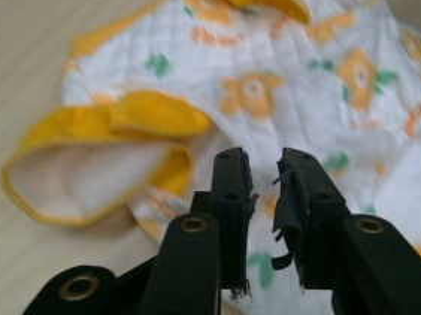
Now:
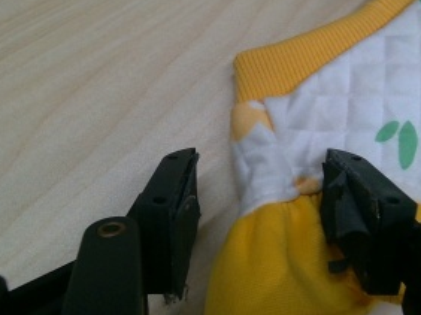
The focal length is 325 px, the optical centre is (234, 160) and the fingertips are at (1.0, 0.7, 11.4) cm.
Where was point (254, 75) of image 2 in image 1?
[73, 46]
